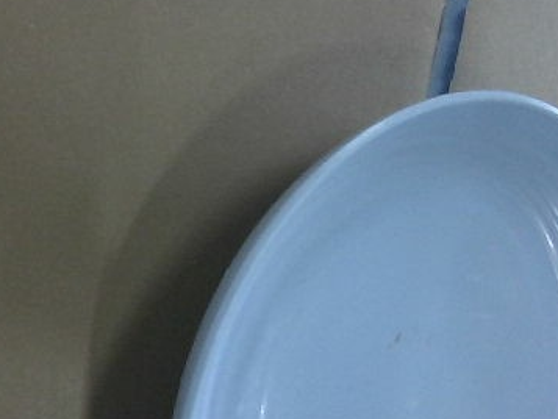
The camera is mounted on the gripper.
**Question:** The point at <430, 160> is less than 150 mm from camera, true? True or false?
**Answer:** False.

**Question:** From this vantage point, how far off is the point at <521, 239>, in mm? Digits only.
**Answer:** 261

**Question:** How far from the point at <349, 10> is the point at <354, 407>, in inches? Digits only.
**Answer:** 4.7

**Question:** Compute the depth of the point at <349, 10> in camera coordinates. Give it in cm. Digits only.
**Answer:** 21.3

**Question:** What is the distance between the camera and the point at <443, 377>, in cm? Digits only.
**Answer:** 24.9

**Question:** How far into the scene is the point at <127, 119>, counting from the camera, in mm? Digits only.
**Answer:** 178

